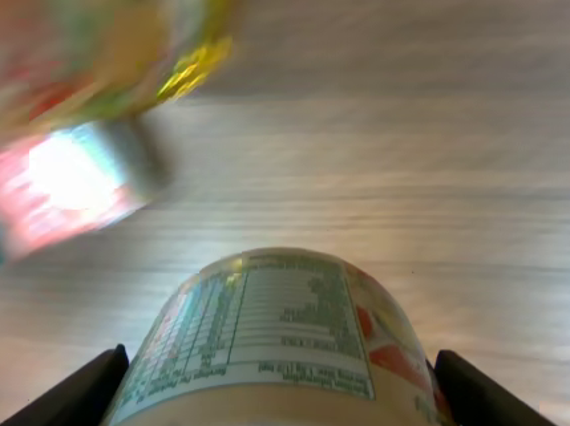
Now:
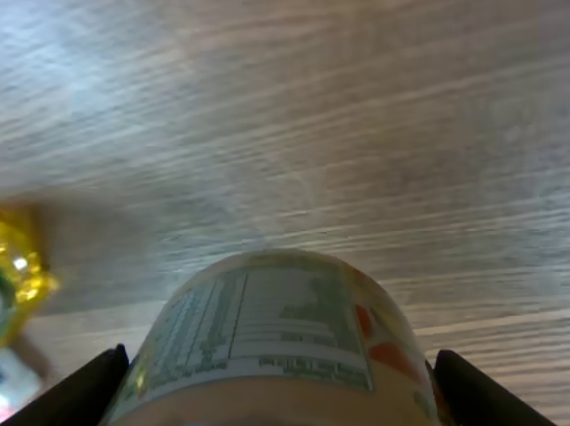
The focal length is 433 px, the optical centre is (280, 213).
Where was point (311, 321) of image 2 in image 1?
on the gripper
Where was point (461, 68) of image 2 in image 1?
out of view
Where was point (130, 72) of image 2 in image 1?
out of view
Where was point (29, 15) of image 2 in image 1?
out of view
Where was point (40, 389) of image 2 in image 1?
[154, 199]
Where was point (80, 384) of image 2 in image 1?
on the gripper
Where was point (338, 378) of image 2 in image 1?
on the gripper
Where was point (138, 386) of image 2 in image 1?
on the gripper
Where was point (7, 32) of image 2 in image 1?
out of view
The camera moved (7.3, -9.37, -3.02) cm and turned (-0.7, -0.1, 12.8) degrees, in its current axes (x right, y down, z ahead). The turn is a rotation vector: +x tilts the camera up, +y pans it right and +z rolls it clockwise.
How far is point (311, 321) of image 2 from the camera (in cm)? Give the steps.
Same point in image 1: it moves with the camera, so can't triangulate
Depth by eye ≈ 7.2 cm
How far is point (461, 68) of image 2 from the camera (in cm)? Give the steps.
Same point in image 1: out of view, so can't triangulate
Depth by eye ≈ 13.0 cm
